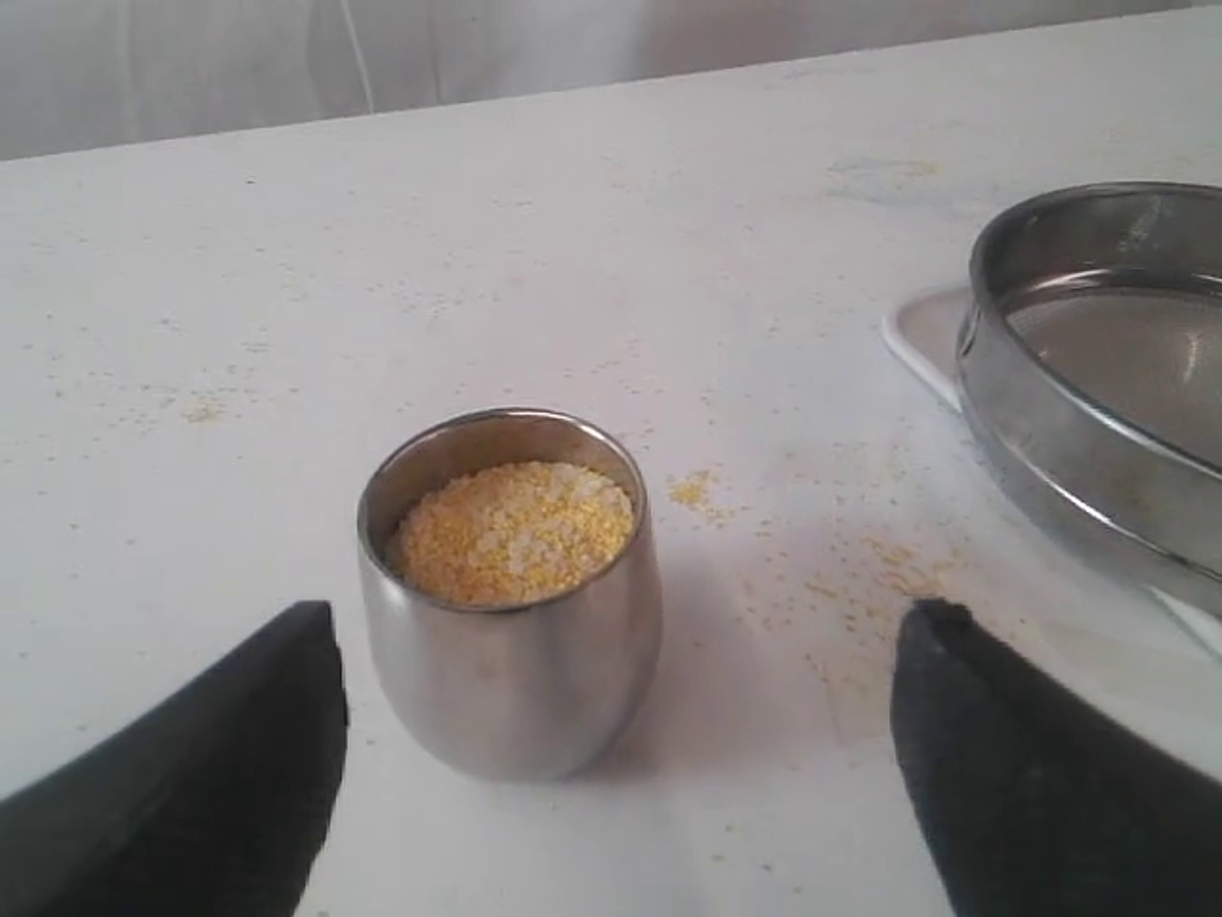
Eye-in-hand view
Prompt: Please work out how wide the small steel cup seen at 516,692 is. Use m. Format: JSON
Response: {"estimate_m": 0.066}

